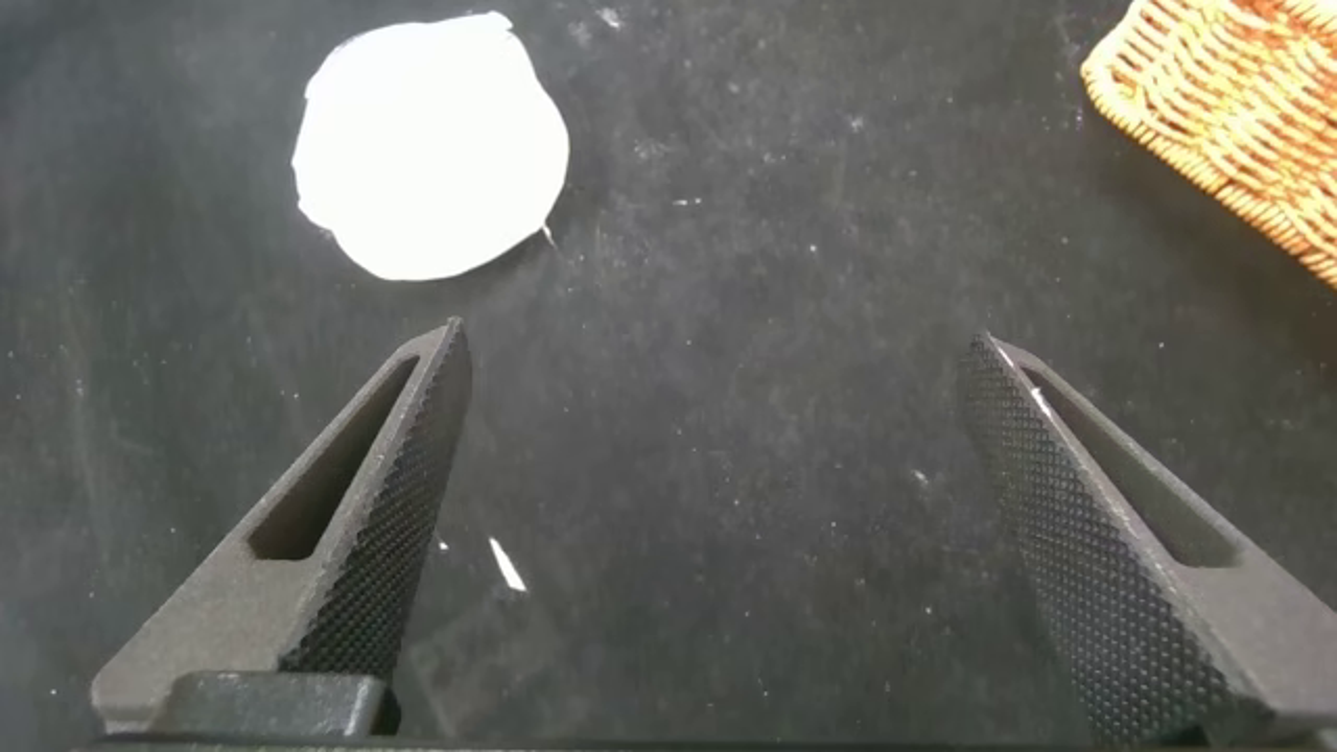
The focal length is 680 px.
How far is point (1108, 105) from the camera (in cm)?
24.6
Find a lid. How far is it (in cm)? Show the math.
Position in the image: (427, 145)
Endpoints: (300, 209), (541, 89)
Span in pixels = sqrt((541 - 300)^2 + (209 - 89)^2) = 269 px
Physical span ≈ 11.4 cm
Depth = focal length * physical span / span in pixels = 680 * 11.4 / 269 = 28.8 cm
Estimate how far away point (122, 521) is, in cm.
25.1
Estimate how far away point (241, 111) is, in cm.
31.0
